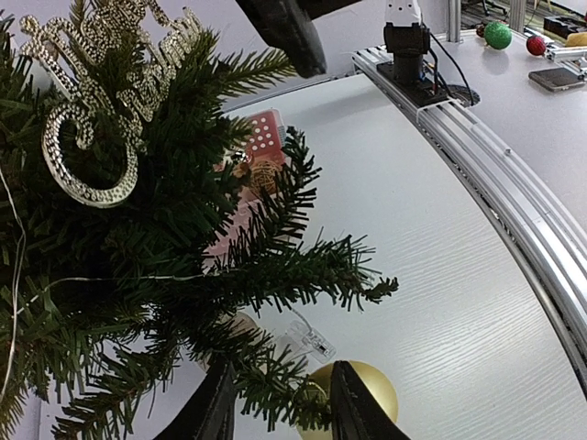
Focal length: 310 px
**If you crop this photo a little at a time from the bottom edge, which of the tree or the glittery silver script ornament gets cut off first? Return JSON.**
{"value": "the tree"}

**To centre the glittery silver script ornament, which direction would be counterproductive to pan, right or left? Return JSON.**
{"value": "right"}

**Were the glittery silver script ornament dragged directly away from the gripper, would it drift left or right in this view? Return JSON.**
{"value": "left"}

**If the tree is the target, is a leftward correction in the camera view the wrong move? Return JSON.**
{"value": "no"}

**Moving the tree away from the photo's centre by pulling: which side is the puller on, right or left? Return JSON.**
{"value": "left"}

